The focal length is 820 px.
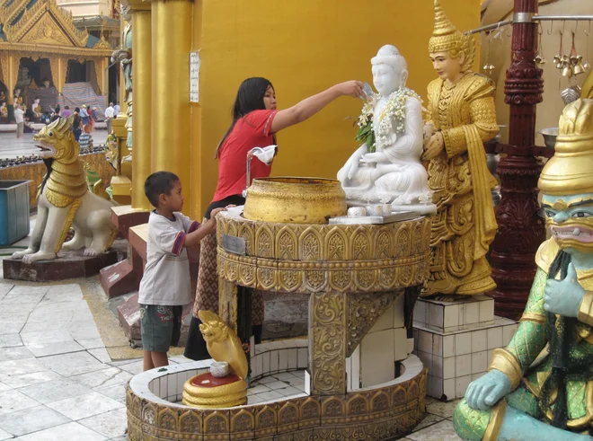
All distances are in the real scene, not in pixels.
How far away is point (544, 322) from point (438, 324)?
1.35 m

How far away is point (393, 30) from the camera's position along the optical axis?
678 cm

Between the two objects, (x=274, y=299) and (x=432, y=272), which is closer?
(x=432, y=272)

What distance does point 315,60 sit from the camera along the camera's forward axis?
6.66 metres

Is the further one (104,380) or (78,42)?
(78,42)

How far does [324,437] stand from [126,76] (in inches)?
321

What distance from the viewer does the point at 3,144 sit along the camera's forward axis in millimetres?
22625

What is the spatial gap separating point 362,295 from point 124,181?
791 centimetres

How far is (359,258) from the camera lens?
384 cm

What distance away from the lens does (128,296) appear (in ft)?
25.3

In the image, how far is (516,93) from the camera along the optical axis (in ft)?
19.5

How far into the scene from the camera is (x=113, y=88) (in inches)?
1096

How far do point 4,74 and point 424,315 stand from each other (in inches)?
886

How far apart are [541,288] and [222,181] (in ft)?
7.49

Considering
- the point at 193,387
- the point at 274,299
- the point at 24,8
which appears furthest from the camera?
the point at 24,8

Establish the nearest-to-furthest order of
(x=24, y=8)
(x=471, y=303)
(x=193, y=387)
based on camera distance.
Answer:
(x=193, y=387) < (x=471, y=303) < (x=24, y=8)

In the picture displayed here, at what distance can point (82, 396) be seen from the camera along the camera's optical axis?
502 centimetres

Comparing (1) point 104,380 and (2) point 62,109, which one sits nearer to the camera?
(1) point 104,380

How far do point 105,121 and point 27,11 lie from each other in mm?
4769

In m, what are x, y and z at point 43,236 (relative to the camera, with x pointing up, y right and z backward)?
(-0.18, -2.75, -8.95)

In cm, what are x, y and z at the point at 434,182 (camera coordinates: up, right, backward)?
(22, 81, -480)

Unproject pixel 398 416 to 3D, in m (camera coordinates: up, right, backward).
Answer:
(-0.98, 0.51, -4.11)

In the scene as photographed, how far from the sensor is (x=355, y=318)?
12.9 feet
